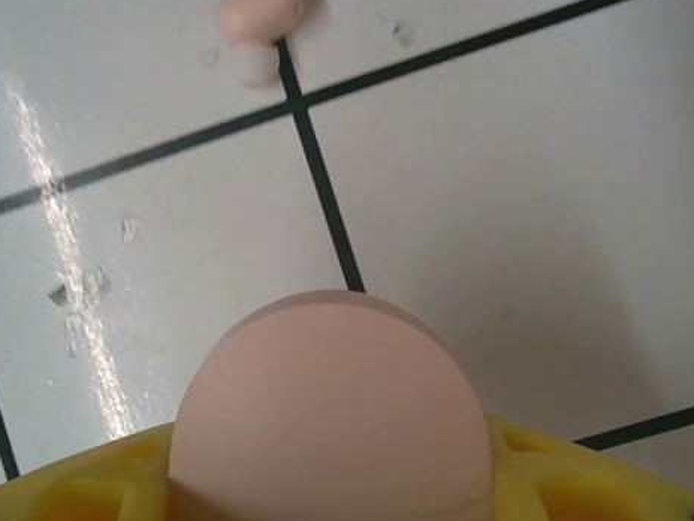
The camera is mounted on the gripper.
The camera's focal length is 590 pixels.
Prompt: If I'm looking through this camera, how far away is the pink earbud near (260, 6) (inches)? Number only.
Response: 5

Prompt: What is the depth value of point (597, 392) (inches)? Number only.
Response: 6

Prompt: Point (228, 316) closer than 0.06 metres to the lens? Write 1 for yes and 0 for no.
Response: 0

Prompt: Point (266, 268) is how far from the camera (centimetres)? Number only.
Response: 15

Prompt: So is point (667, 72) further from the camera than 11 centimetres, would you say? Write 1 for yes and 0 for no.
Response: 1

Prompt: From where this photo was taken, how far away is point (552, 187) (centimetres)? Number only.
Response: 14

